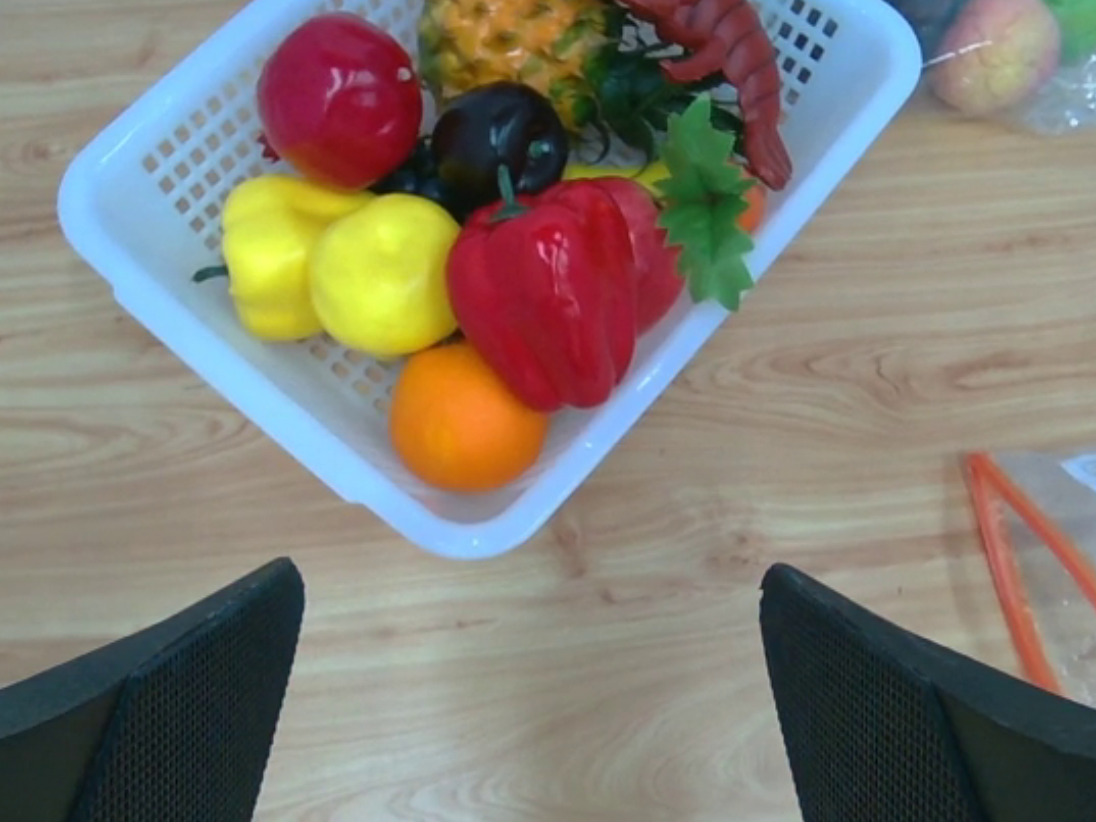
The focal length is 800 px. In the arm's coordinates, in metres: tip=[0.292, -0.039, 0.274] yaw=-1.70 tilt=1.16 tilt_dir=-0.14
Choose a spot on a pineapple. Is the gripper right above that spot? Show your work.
Pineapple: at (503, 27)
Going straight down, the gripper lands at: (525, 668)
Offset right in the picture ≈ -0.013 m
Offset up in the picture ≈ 0.294 m
Picture right, in the arm's axes = (cos(yaw), sin(yaw)) = (cos(-1.70), sin(-1.70)) = (-0.129, -0.992)
Picture up, in the arm's axes = (-sin(yaw), cos(yaw)) = (0.992, -0.129)
Move = offset right · picture right + offset up · picture up = -0.013 · (-0.129, -0.992) + 0.294 · (0.992, -0.129) = (0.293, -0.025) m
Target = tip + move = (0.292, -0.039) + (0.293, -0.025) = (0.585, -0.064) m
Length of the move = √(0.293² + (-0.025)²) = 0.294 m
Lined up (within 0.02 m)? 0.294 ≥ 0.02, so no
